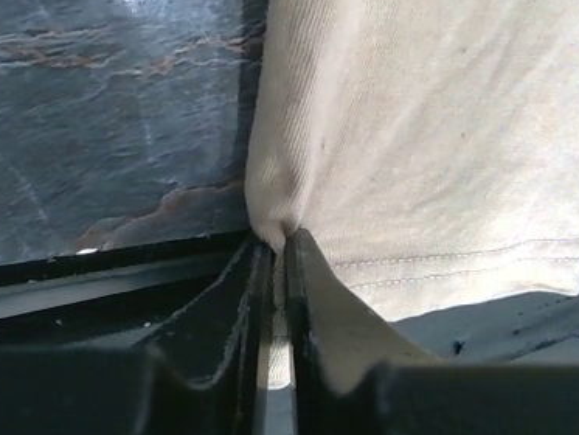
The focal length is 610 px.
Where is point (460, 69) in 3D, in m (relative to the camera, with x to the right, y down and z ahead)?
(0.039, -0.034, 0.137)

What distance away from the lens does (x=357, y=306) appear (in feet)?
0.320

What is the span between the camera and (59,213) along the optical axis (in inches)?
4.56

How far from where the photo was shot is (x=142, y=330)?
0.477ft

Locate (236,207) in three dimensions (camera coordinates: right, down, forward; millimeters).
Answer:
(-12, -2, 137)

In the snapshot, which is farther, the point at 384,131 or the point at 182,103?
the point at 384,131

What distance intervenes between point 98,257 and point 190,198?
0.023 metres

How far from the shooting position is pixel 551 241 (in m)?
0.191

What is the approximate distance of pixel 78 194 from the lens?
0.379 feet

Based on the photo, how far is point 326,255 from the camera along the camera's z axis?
151mm

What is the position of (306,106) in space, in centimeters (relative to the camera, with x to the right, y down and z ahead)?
(0.3, -2.2, 11.7)

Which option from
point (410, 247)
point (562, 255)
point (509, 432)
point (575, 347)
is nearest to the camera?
point (509, 432)

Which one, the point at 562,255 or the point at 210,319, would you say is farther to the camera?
the point at 562,255

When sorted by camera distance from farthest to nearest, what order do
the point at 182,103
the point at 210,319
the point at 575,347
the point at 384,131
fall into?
the point at 575,347 → the point at 384,131 → the point at 182,103 → the point at 210,319

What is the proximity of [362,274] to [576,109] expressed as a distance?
0.242ft

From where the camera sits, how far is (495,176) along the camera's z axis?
6.42 inches

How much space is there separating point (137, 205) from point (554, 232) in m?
0.131

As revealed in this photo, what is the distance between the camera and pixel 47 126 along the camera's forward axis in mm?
105

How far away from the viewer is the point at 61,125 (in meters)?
0.106

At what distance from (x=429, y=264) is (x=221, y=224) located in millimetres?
64

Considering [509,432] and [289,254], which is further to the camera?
[289,254]

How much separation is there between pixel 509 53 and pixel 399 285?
0.221 ft

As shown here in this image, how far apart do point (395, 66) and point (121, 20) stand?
5.8cm
